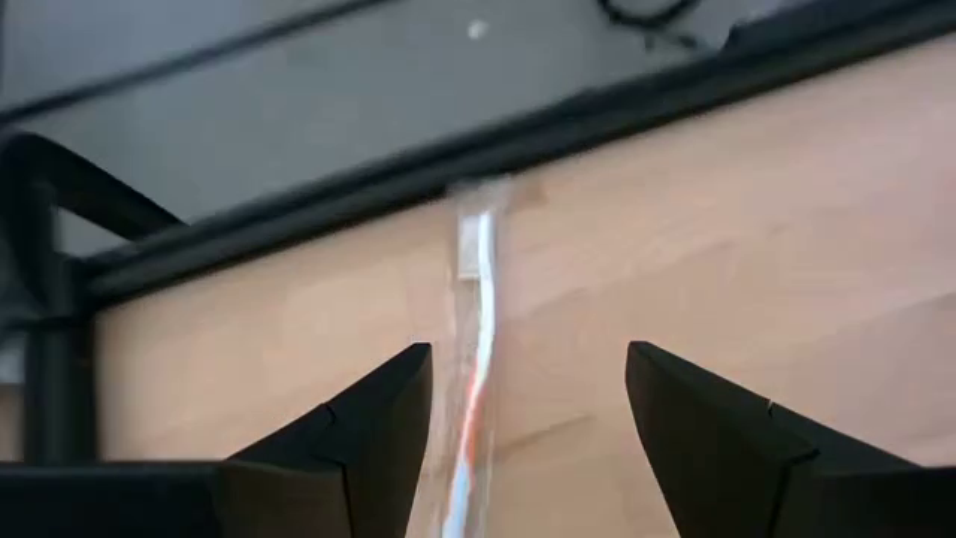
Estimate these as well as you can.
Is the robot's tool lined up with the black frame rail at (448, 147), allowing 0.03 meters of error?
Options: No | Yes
No
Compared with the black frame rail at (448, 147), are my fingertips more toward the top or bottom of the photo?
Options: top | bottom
bottom
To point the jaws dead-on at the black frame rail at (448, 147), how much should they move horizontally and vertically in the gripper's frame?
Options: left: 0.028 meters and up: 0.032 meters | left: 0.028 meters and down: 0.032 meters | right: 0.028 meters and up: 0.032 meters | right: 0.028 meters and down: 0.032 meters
left: 0.028 meters and up: 0.032 meters
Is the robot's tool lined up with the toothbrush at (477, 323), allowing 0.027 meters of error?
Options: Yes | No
No
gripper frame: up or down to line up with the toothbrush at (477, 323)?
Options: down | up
down
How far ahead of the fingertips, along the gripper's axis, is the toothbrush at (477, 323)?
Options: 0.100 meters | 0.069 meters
0.100 meters
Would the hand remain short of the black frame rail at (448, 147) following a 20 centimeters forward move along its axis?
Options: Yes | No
No
